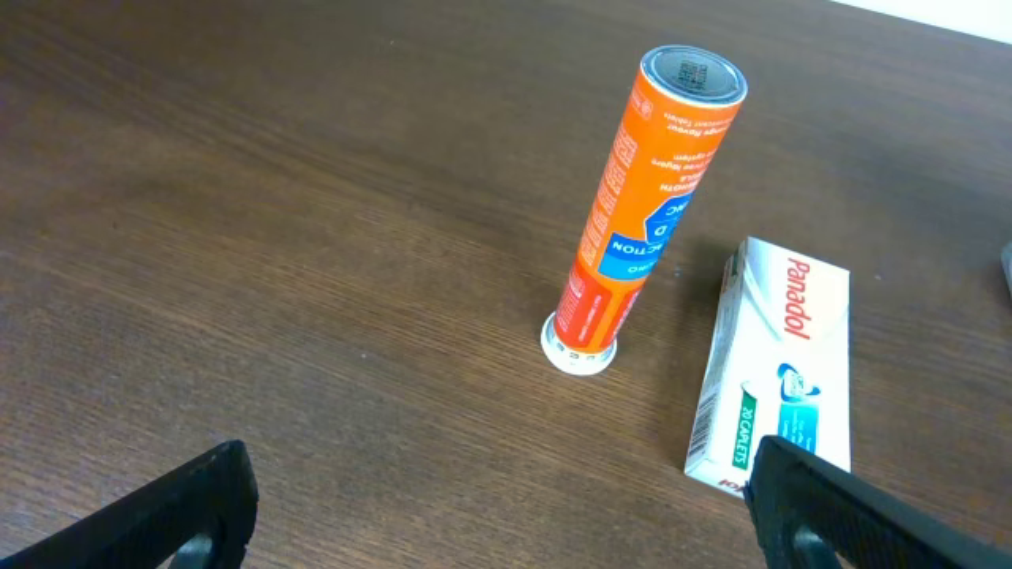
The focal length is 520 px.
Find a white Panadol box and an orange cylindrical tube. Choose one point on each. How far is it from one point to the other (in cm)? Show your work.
White Panadol box: pixel (775, 384), depth ~ 20.6 cm
Orange cylindrical tube: pixel (690, 87), depth ~ 13.0 cm
Gap across the image ~ 10.9 cm
Depth gap = 20.6 - 13.0 = 7.6 cm
Straight-line distance = sqrt(gap across the image**2 + depth gap**2) = sqrt(10.9**2 + 7.6**2) = 13.3 cm
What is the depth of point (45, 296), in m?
0.227
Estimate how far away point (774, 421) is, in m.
0.197
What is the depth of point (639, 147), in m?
0.138
